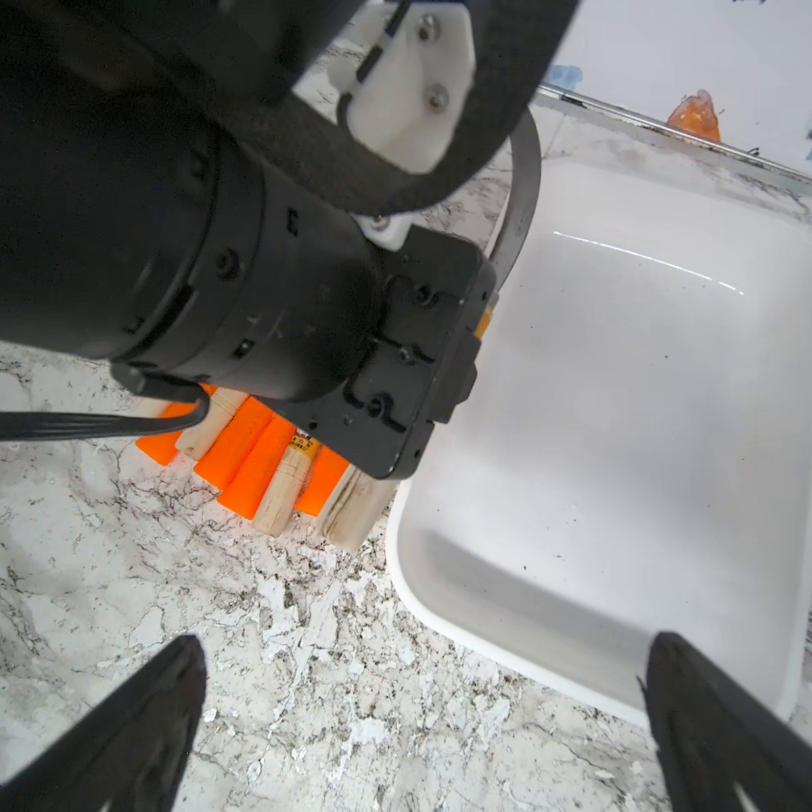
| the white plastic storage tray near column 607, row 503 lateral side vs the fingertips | right |
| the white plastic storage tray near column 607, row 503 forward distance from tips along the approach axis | 8.7in |
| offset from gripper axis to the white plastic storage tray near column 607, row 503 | right: 5.8in; down: 5.3in |
